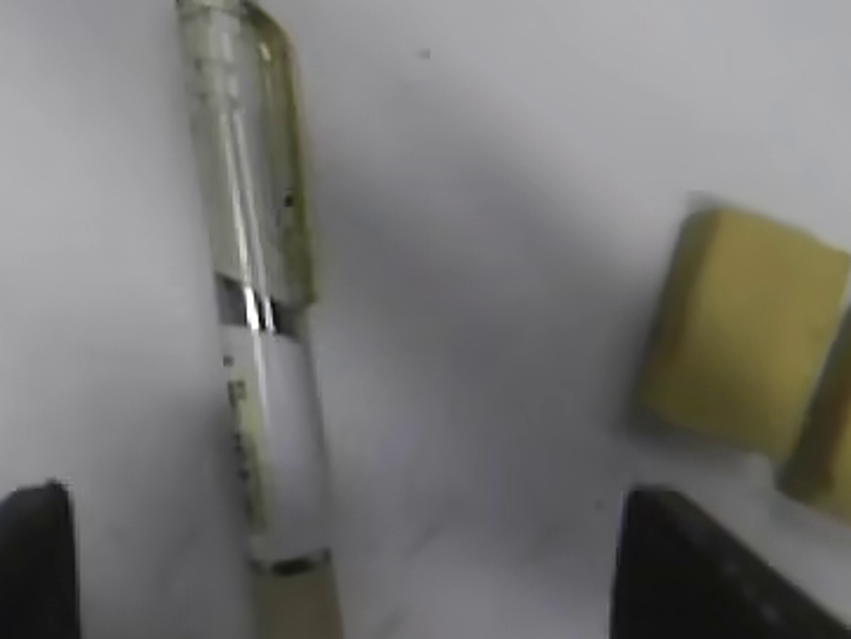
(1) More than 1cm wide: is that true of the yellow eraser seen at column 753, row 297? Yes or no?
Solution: Yes.
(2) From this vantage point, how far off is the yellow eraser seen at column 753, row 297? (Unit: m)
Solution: 0.168m.
